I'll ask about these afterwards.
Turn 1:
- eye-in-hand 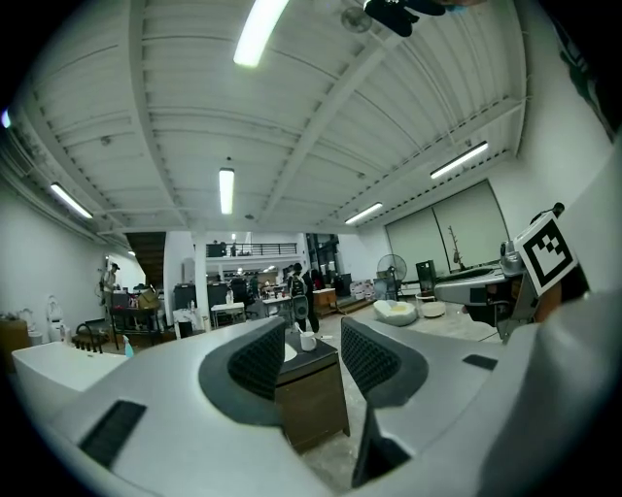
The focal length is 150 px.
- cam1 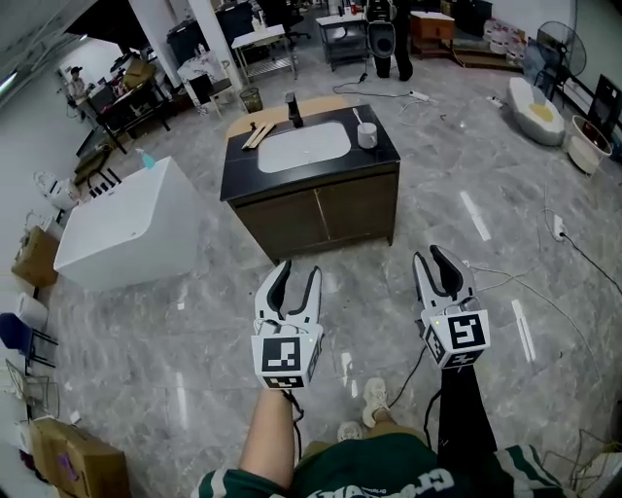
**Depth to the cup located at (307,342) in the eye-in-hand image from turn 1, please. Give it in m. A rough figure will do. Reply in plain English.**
The camera is 0.7 metres from the cup located at (307,342) in the eye-in-hand image from turn 1.

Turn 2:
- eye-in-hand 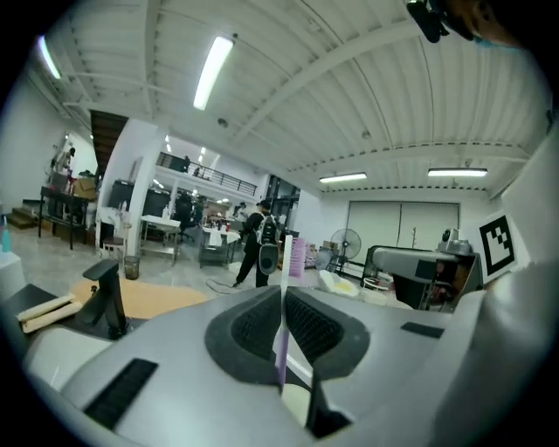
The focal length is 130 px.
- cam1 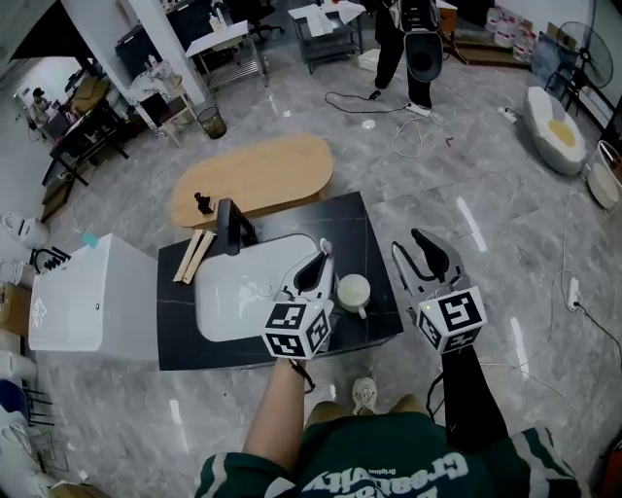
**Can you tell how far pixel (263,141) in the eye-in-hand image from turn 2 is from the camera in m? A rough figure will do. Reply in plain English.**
Roughly 2.7 metres.

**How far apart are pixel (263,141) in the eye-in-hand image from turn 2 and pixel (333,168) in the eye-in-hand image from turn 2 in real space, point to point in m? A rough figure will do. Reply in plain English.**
About 1.8 metres, straight-line.

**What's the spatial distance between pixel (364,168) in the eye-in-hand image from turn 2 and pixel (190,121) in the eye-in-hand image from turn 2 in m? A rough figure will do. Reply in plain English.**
approx 4.1 metres

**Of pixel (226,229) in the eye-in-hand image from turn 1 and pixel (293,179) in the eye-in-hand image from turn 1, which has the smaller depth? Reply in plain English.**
The nearer one is pixel (293,179) in the eye-in-hand image from turn 1.

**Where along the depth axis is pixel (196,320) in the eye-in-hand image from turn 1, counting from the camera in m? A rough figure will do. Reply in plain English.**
2.2 metres from the camera.

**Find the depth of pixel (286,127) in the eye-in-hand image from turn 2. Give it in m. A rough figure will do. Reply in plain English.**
It's 2.1 metres away.

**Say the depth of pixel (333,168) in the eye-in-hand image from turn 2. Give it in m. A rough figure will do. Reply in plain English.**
Depth: 3.1 metres.

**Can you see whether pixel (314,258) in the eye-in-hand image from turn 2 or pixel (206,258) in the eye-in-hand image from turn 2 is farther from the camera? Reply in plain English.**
Pixel (314,258) in the eye-in-hand image from turn 2, it's more distant.

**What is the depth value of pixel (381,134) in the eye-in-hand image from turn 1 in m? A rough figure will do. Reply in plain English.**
1.6 metres, roughly.

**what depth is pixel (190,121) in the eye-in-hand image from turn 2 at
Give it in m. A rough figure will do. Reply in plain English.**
It's about 2.1 metres away.

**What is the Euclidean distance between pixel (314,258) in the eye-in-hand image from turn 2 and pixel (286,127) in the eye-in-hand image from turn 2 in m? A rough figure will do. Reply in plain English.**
roughly 3.8 metres

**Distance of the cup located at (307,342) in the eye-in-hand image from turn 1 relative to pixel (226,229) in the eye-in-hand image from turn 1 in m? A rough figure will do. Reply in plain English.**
Straight line: 3.6 metres.

